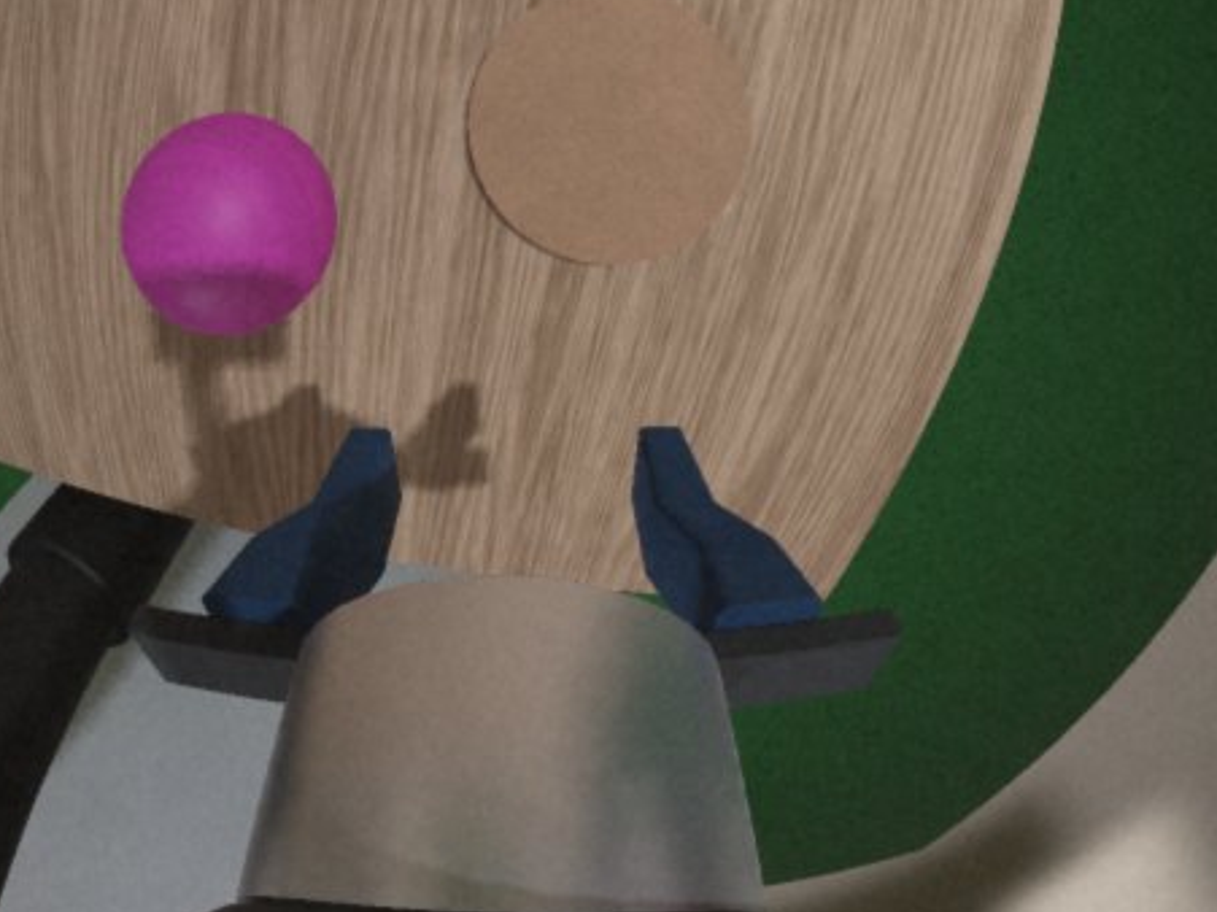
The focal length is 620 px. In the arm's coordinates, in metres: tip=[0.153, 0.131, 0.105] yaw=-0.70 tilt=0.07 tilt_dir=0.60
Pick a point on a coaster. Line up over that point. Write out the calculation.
Coaster: at (611, 125)
Spot straight below the gripper: (516, 297)
Gap right in the image ≈ 0.031 m
Gap up in the image ≈ 0.058 m
Image right, in the arm's axes = (cos(yaw), sin(yaw)) = (cos(-0.70), sin(-0.70)) = (0.765, -0.644)
Image up, in the arm's axes = (-sin(yaw), cos(yaw)) = (0.644, 0.765)
Move = gap right × image right + gap up × image up = 0.031 × (0.765, -0.644) + 0.058 × (0.644, 0.765) = (0.061, 0.024) m
Target = tip + move = (0.153, 0.131) + (0.061, 0.024) = (0.214, 0.155) m
Distance to move = √(0.061² + 0.024²) = 0.066 m
Lined up before moving (within 0.02 m)? 0.066 ≥ 0.02, so no
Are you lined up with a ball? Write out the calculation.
Ball: at (228, 222)
Spot straight below the gripper: (516, 297)
Gap right in the image ≈ -0.070 m
Gap up in the image ≈ 0.044 m
Image right, in the arm's axes = (cos(yaw), sin(yaw)) = (cos(-0.70), sin(-0.70)) = (0.765, -0.644)
Image up, in the arm's axes = (-sin(yaw), cos(yaw)) = (0.644, 0.765)
Move = gap right × image right + gap up × image up = -0.070 × (0.765, -0.644) + 0.044 × (0.644, 0.765) = (-0.025, 0.079) m
Target = tip + move = (0.153, 0.131) + (-0.025, 0.079) = (0.128, 0.210) m
Distance to move = √((-0.025)² + 0.079²) = 0.083 m
Lined up (within 0.02 m)? 0.083 ≥ 0.02, so no
